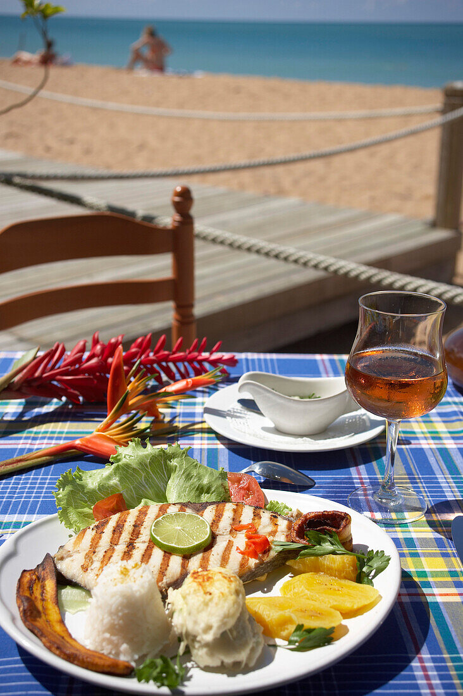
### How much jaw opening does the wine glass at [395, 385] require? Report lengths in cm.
7.7 cm or so.

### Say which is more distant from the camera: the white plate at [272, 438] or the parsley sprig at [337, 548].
It would be the white plate.

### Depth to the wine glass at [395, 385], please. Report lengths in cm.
That's 75.5 cm.

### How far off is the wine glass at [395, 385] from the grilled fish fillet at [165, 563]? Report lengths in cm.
About 22.2 cm, straight-line.

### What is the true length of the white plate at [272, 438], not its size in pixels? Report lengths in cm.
Around 15.5 cm long.

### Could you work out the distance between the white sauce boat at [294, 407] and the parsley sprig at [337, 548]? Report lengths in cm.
21.8 cm or so.

